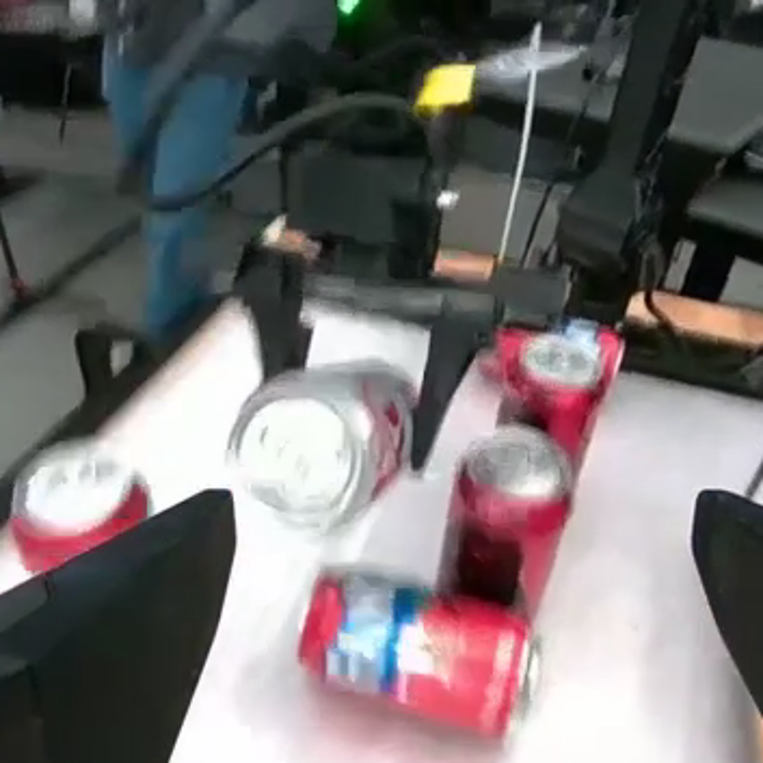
Question: With scissors working down from the picture's top, which of the silver can at <325, 422> or the red can at <405, 647> do they reach first?
[A] the red can [B] the silver can
Answer: B

Question: Rejecting the object shown higher in the frame, which of the silver can at <325, 422> or the red can at <405, 647> would be chosen?
[A] the silver can [B] the red can
Answer: B

